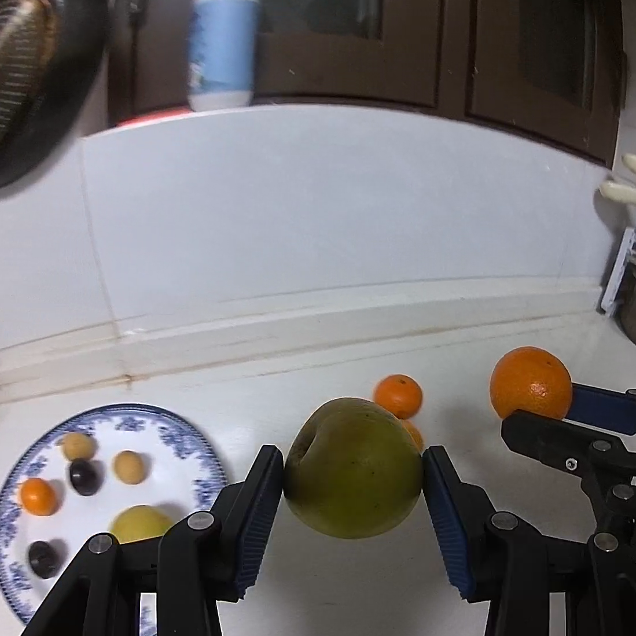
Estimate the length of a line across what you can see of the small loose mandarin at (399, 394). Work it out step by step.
True size: about 4.1 cm
Opposite edges: (380, 381), (420, 409)
Size in pixels = sqrt((420 - 380)^2 + (409 - 381)^2) = 49 px
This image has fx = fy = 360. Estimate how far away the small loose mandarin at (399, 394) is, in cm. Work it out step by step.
Depth = focal length * true size / size in pixels = 360 * 4.1 / 49 = 30.1 cm
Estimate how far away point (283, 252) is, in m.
0.324
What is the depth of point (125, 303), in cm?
29.4
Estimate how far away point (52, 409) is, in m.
0.277
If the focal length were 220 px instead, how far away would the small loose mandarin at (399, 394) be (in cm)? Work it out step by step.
Depth = focal length * true size / size in pixels = 220 * 4.1 / 49 = 18.4 cm
